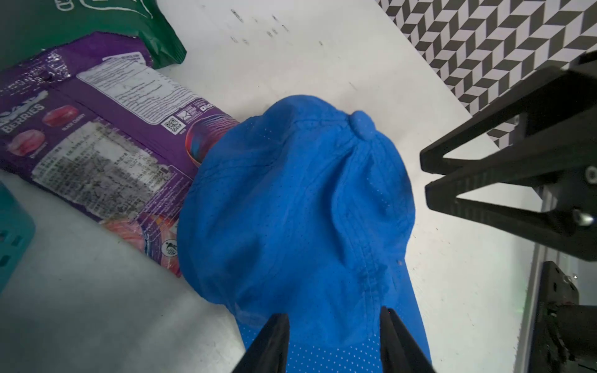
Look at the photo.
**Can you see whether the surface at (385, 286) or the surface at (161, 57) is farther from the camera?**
the surface at (161, 57)

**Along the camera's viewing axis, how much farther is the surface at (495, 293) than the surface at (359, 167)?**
0.160 metres

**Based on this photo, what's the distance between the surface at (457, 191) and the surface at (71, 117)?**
0.253 metres

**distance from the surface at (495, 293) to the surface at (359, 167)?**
0.307 metres

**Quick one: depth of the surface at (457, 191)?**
0.108 metres

